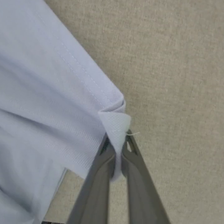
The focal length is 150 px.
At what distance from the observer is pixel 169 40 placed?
148 millimetres

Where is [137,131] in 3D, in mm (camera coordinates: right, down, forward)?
(25, 19, 152)

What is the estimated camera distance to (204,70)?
15.5 cm

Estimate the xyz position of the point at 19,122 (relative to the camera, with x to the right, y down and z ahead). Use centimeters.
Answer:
(-7.6, 0.8, 12.9)

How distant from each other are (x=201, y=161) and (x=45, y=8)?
0.21 m

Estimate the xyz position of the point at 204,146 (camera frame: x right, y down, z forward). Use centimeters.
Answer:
(10.1, 3.8, 16.4)

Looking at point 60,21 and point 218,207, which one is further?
point 218,207

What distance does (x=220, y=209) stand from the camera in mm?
181

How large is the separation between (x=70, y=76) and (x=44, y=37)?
0.128 ft

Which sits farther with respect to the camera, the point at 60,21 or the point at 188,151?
the point at 188,151

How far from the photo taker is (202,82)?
6.13 inches

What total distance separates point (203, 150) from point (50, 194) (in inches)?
6.59

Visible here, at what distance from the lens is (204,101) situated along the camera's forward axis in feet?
0.52

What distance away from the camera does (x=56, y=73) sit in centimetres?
12.9

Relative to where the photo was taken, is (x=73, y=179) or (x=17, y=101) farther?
(x=73, y=179)

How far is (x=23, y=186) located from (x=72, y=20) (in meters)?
0.16

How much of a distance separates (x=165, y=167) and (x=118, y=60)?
4.74 inches

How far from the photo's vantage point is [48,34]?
0.13m

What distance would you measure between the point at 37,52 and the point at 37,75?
19 millimetres

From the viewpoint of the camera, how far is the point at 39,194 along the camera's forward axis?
15.3 centimetres

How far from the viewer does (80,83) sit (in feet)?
0.41
